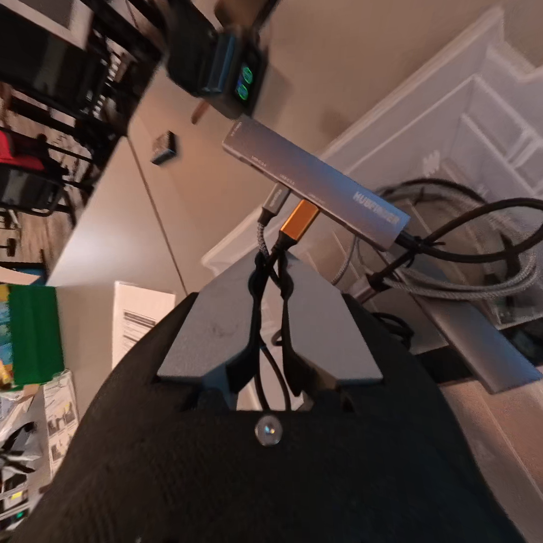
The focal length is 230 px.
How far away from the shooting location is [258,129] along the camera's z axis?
136 mm

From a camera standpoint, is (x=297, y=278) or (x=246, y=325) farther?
(x=297, y=278)

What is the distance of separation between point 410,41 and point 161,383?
0.313 meters

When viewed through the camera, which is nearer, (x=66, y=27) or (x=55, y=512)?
(x=55, y=512)

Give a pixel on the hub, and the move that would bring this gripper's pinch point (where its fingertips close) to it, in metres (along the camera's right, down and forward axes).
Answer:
(316,183), offset (0.025, -0.034, -0.025)

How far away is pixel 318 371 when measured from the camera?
0.066 m

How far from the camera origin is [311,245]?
9.85 inches

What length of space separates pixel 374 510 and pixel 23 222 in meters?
6.031

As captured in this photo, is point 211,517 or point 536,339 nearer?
point 211,517

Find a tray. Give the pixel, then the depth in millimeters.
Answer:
(440, 97), 123 millimeters

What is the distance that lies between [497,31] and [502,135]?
0.048 m

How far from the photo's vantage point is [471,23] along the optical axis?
179mm

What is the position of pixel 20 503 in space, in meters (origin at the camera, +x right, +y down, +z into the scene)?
(-1.002, 0.926, 0.908)

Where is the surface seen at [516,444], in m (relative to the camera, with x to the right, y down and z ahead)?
(0.175, 0.124, 0.163)

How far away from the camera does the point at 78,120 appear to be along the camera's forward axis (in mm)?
1995

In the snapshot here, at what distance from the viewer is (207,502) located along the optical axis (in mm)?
41

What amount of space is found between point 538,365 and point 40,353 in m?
0.975

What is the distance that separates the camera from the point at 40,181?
1726 mm

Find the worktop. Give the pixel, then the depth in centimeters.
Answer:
(152, 235), 42.3 centimeters

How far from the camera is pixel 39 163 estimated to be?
169.4 cm
